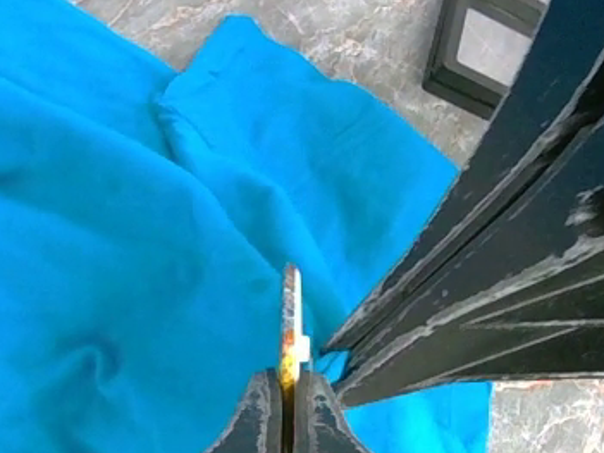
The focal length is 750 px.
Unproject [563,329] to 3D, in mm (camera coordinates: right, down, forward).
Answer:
(60, 24, 169)

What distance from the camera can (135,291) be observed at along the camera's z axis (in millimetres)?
272

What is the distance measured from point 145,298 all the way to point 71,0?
14.6 centimetres

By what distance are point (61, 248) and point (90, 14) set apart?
0.114 meters

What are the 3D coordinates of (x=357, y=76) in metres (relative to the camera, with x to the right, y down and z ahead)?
(0.027, -0.072, 0.372)

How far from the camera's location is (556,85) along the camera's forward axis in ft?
0.435

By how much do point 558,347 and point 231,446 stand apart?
9.8 centimetres

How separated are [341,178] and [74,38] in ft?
0.417

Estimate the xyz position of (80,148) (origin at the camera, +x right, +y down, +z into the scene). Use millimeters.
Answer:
(-82, -28, 278)

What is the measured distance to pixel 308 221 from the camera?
325 millimetres

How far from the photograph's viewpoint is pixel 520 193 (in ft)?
0.462

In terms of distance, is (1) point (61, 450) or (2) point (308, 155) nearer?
(1) point (61, 450)

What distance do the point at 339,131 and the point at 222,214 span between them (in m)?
0.090

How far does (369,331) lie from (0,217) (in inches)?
6.23

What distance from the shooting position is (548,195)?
0.134 m

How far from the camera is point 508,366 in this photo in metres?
0.170

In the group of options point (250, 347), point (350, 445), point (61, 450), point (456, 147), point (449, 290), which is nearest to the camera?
point (350, 445)

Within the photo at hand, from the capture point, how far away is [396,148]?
1.140ft

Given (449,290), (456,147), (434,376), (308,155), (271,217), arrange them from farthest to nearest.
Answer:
(456,147) > (308,155) > (271,217) > (434,376) > (449,290)

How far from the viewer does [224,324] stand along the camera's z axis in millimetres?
271

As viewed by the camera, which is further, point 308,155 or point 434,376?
point 308,155

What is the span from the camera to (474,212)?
0.487 feet
